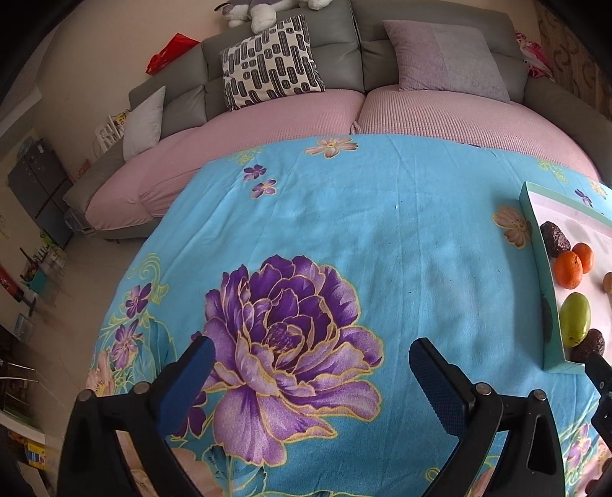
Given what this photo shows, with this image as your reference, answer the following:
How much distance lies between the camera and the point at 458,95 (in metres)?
0.45

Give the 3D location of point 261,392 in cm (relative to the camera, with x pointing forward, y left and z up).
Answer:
(16.3, 3.8, -9.6)

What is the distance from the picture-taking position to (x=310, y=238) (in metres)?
0.25

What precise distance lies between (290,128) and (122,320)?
1.696 ft

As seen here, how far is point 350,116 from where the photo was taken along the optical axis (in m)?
0.54

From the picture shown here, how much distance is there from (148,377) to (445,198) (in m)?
0.39

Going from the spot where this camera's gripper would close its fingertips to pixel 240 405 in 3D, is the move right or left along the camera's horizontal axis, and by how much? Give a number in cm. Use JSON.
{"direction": "left", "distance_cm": 5.5}

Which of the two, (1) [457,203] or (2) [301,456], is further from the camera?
(1) [457,203]

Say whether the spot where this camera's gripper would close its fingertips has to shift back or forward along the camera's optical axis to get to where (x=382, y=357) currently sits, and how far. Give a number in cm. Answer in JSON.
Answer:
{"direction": "forward", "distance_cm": 3.2}

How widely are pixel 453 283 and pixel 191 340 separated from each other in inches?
9.90

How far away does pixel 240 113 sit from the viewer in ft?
2.22

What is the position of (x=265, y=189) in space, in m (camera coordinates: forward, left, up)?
(0.320, 0.065, 0.115)

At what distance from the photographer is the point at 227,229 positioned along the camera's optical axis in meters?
0.29

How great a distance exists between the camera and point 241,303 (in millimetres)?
215

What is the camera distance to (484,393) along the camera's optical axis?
0.06 m

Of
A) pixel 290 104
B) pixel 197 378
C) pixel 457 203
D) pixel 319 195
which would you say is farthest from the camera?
pixel 290 104

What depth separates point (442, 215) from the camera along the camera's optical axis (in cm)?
22.8

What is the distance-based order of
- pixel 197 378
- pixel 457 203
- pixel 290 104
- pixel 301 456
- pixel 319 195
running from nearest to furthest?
pixel 197 378
pixel 301 456
pixel 457 203
pixel 319 195
pixel 290 104

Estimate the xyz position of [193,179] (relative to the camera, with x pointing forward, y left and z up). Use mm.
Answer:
(411, 237, 182)

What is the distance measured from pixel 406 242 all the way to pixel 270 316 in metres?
0.15

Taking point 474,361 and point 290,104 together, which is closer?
point 474,361

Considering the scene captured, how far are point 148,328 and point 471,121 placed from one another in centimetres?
68.2

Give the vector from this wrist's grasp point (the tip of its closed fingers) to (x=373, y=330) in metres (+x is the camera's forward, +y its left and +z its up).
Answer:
(0.045, -0.050, -0.013)

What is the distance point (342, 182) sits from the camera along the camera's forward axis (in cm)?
29.2

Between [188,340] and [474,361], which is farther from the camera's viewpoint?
[188,340]

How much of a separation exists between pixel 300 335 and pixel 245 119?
0.69m

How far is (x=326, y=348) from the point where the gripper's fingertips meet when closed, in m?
0.05
